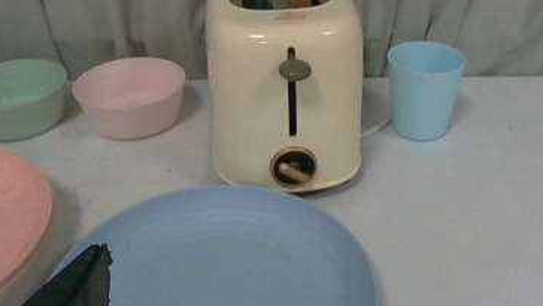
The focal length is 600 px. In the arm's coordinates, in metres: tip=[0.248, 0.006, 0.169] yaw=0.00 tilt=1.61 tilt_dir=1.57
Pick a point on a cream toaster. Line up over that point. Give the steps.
Cream toaster: at (284, 63)
Spot straight below the gripper: below the picture
Offset right in the picture ≈ -0.008 m
Offset up in the picture ≈ 0.344 m
Picture right, in the arm's axes = (cos(yaw), sin(yaw)) = (cos(0.00), sin(0.00)) = (1.000, 0.000)
Picture up, in the arm's axes = (-sin(yaw), cos(yaw)) = (0.000, 1.000)
Move = offset right × picture right + offset up × picture up = -0.008 × (1.000, 0.000) + 0.344 × (0.000, 1.000) = (-0.008, 0.344) m
Goal = tip + move = (0.248, 0.006) + (-0.008, 0.344) = (0.240, 0.350) m
Distance to move = √((-0.008)² + 0.344²) = 0.344 m
Already lined up (within 0.02 m)? 0.344 ≥ 0.02, so no
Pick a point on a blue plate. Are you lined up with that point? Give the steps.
Blue plate: at (243, 294)
Spot straight below the gripper: below the picture
Offset right in the picture ≈ -0.040 m
Offset up in the picture ≈ 0.244 m
Picture right, in the arm's axes = (cos(yaw), sin(yaw)) = (cos(0.00), sin(0.00)) = (1.000, 0.000)
Picture up, in the arm's axes = (-sin(yaw), cos(yaw)) = (0.000, 1.000)
Move = offset right × picture right + offset up × picture up = -0.040 × (1.000, 0.000) + 0.244 × (0.000, 1.000) = (-0.040, 0.244) m
Goal = tip + move = (0.248, 0.006) + (-0.040, 0.244) = (0.208, 0.250) m
Distance to move = √((-0.040)² + 0.244²) = 0.247 m
Lined up (within 0.02 m)? 0.247 ≥ 0.02, so no
